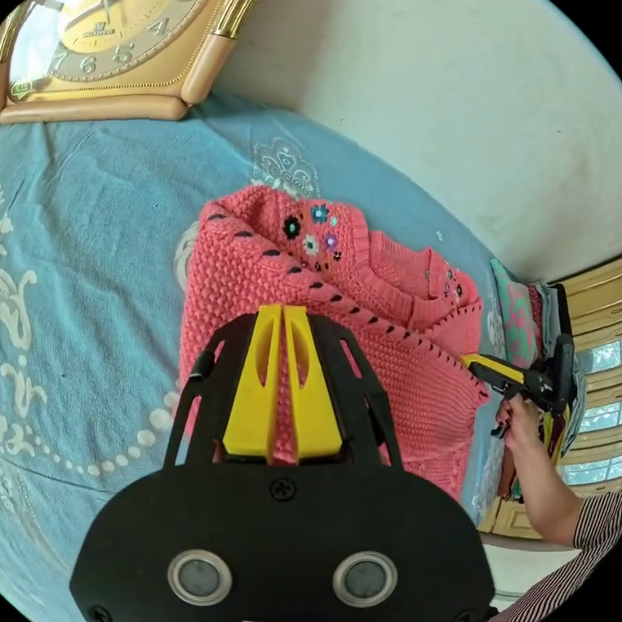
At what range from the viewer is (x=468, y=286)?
42.6 centimetres

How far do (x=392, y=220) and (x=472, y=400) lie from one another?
341mm

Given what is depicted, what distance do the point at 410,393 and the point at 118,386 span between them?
0.30 meters

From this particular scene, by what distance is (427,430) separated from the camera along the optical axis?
25.6 cm

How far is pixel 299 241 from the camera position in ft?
0.74

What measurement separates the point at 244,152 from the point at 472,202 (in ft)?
2.05

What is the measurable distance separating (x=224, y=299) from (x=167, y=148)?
19.1cm

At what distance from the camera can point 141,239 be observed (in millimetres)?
159

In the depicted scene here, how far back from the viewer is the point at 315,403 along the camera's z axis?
74mm

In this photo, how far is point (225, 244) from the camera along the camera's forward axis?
0.17 m

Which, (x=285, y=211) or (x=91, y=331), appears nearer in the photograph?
(x=91, y=331)

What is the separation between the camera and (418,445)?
241 mm

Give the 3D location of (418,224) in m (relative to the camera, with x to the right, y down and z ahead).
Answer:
(0.213, -0.168, 0.408)

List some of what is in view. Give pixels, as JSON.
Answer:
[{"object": "gold clock", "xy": [125, 24]}]

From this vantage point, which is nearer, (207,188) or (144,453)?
(144,453)

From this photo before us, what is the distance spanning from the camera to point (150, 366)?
147 mm

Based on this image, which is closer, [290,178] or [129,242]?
[129,242]

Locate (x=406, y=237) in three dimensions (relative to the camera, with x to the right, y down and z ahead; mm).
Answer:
(166, -124, 368)
